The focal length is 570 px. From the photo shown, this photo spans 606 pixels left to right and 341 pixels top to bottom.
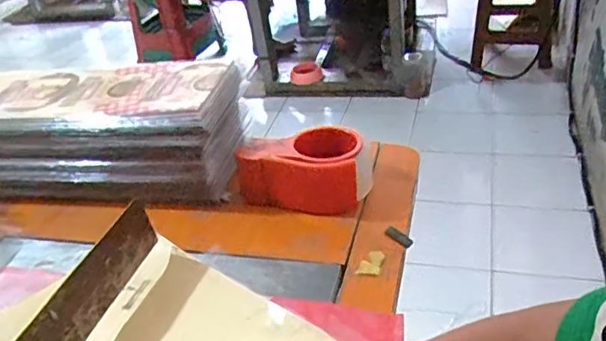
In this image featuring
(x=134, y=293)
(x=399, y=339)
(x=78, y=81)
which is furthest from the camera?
(x=78, y=81)

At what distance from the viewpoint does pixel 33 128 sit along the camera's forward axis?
698mm

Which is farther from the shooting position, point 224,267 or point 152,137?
point 152,137

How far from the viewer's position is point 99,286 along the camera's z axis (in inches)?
20.08

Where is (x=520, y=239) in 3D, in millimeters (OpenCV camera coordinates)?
(667, 213, 1765)

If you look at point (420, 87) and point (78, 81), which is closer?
point (78, 81)

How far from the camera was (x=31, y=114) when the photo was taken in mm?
691

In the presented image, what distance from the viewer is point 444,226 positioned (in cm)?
181.5

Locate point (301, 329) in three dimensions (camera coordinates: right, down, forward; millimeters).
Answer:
(-1, 135, 488)

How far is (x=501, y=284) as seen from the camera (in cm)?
165.4

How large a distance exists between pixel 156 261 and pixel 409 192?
11.51 inches

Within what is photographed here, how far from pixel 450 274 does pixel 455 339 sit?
4.409ft

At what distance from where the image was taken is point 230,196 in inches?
26.11

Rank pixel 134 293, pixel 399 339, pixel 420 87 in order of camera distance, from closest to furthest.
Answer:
1. pixel 399 339
2. pixel 134 293
3. pixel 420 87

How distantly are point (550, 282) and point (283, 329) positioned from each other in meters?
1.339

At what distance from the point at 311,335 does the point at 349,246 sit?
115 millimetres

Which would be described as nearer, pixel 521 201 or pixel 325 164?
pixel 325 164

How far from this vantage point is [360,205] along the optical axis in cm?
61.2

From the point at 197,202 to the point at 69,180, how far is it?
0.540 ft

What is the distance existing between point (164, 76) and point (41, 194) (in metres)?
0.212

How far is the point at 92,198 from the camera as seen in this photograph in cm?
68.5

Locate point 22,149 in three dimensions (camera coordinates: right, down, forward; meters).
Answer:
(-0.348, -0.026, 0.711)

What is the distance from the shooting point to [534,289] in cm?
162.8
